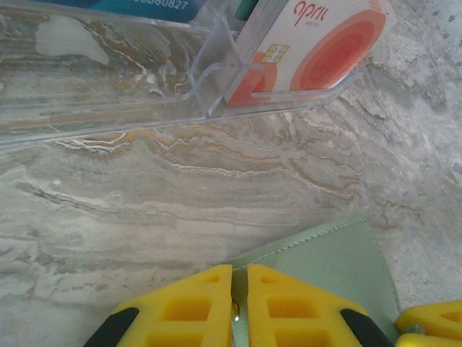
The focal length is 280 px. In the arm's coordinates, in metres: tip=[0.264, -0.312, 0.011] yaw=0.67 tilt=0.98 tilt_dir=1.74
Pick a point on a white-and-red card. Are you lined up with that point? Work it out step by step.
White-and-red card: at (317, 43)
Going straight down, the gripper lands at: (220, 280)
Error right in the picture ≈ 0.023 m
Error up in the picture ≈ 0.094 m
Picture right, in the arm's axes = (cos(yaw), sin(yaw)) = (cos(0.67), sin(0.67)) = (0.784, 0.621)
Picture up, in the arm's axes = (-sin(yaw), cos(yaw)) = (-0.621, 0.784)
Move = error right × picture right + error up × picture up = 0.023 × (0.784, 0.621) + 0.094 × (-0.621, 0.784) = (-0.040, 0.088) m
Target = tip + move = (0.264, -0.312) + (-0.040, 0.088) = (0.224, -0.224) m
Length of the move = √((-0.040)² + 0.088²) = 0.097 m
Lined up (within 0.02 m)? 0.097 ≥ 0.02, so no
